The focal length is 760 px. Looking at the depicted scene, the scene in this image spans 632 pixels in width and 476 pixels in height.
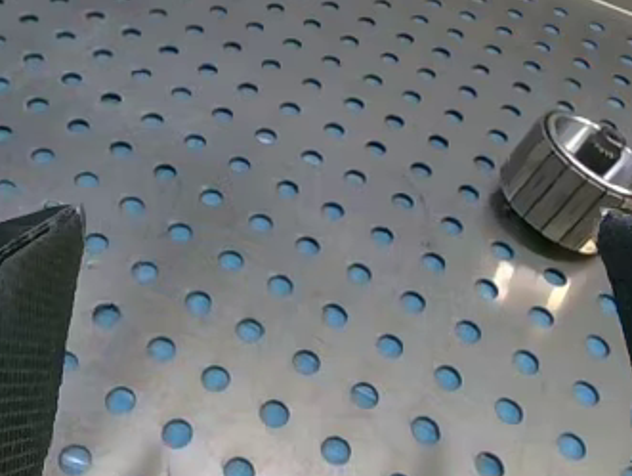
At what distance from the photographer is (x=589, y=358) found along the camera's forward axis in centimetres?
19.7

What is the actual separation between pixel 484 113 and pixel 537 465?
0.117m

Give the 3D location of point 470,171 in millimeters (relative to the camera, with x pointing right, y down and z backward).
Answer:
(46, -21, -231)

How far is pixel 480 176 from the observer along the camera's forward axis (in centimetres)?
23.1

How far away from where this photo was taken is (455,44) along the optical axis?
27.0cm

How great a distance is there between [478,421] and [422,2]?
16.8cm

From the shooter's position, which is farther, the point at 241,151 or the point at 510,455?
the point at 241,151

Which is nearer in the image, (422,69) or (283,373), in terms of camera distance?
(283,373)

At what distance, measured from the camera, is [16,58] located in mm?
221

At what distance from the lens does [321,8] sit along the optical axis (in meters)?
0.269

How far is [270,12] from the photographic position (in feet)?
0.860

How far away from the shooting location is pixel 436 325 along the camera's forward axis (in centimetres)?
19.4

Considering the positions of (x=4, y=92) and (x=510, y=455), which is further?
(x=4, y=92)

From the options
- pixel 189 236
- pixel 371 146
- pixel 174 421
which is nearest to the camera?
pixel 174 421

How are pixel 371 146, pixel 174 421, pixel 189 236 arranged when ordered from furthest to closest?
pixel 371 146
pixel 189 236
pixel 174 421

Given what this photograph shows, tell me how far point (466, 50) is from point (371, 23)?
36 millimetres

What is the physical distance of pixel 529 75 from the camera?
0.875 ft

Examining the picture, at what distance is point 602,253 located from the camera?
0.347 feet

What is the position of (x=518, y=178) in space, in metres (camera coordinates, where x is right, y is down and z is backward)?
(0.059, -0.018, -0.223)

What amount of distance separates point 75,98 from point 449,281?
12.0 centimetres

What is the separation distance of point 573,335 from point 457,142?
0.069 metres

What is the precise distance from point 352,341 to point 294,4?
138mm

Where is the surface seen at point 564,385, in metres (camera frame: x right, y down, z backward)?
(0.060, 0.035, -0.191)
